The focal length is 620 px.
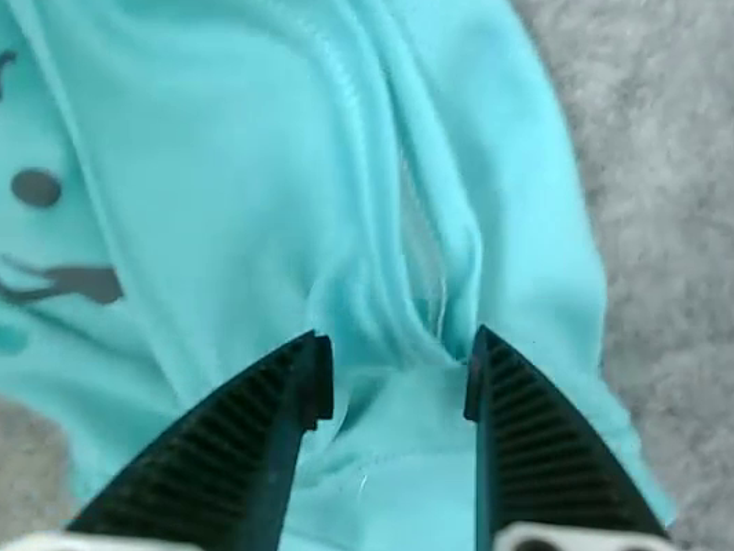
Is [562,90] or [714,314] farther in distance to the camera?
[714,314]

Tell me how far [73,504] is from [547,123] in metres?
0.207

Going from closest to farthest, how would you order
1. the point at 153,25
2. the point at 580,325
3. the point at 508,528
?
the point at 508,528 → the point at 153,25 → the point at 580,325

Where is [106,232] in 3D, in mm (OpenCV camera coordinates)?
(-55, -9, 133)

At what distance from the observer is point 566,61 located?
132 mm

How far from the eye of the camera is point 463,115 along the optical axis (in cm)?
12.8

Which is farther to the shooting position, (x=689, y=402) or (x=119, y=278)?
(x=689, y=402)

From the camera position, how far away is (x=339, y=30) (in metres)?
0.121

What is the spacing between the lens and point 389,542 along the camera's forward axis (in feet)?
0.645

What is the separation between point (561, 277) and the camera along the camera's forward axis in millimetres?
140

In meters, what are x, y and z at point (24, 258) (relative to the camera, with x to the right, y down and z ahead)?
(-0.075, -0.004, 0.138)

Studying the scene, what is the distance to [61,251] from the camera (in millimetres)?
137

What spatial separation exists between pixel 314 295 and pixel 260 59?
51 millimetres

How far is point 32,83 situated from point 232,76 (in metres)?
0.039

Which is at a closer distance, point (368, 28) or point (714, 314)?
point (368, 28)

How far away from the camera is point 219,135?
5.00 inches

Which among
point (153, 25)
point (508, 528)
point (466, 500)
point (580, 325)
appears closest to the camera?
point (508, 528)

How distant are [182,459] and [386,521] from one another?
112mm

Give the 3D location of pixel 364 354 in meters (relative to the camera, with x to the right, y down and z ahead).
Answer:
(-0.001, 0.019, 0.149)

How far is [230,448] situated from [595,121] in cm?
10.3

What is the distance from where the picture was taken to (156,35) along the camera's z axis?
120 millimetres

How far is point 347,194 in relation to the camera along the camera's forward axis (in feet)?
0.435
